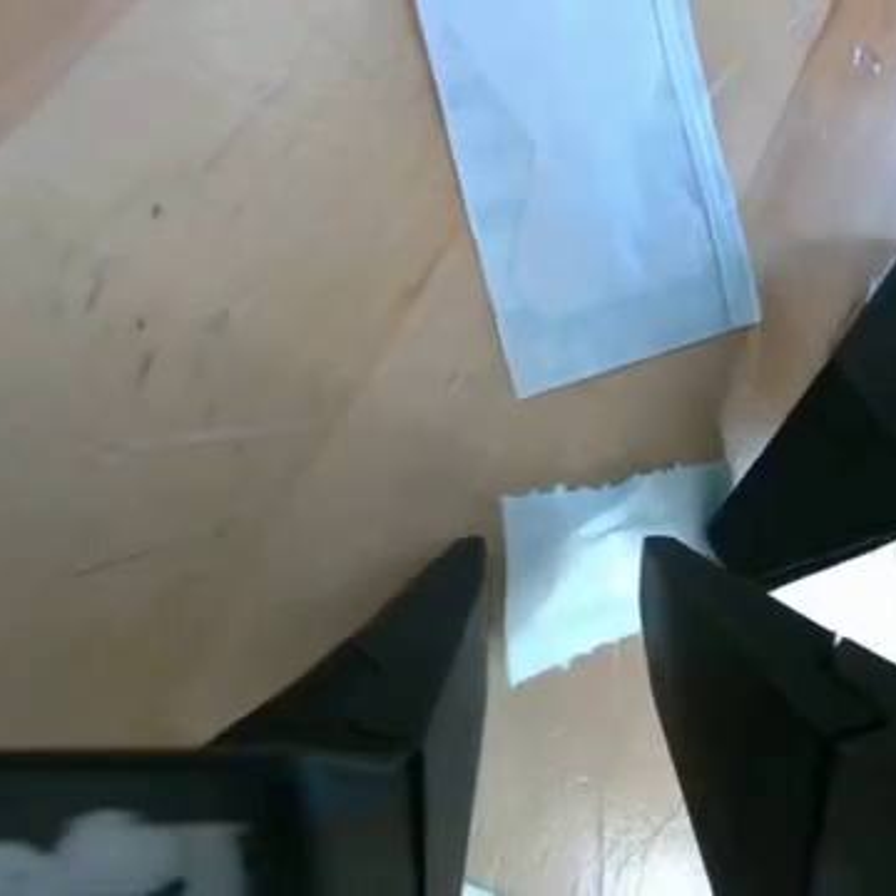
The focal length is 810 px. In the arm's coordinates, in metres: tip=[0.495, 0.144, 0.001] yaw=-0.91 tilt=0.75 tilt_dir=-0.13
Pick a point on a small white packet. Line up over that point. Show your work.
Small white packet: pixel (588, 561)
Going straight down, the gripper lands at: (542, 581)
Gap right in the image ≈ 0.009 m
Gap up in the image ≈ 0.003 m
Image right, in the arm's axes = (cos(yaw), sin(yaw)) = (cos(-0.91), sin(-0.91)) = (0.614, -0.790)
Image up, in the arm's axes = (-sin(yaw), cos(yaw)) = (0.790, 0.614)
Move = gap right × image right + gap up × image up = 0.009 × (0.614, -0.790) + 0.003 × (0.790, 0.614) = (0.008, -0.005) m
New position = tip + move = (0.495, 0.144) + (0.008, -0.005) = (0.503, 0.139) m
Length of the move = √(0.008² + (-0.005)²) = 0.009 m
Lined up before moving (within 0.02 m)? 0.009 < 0.02, so yes
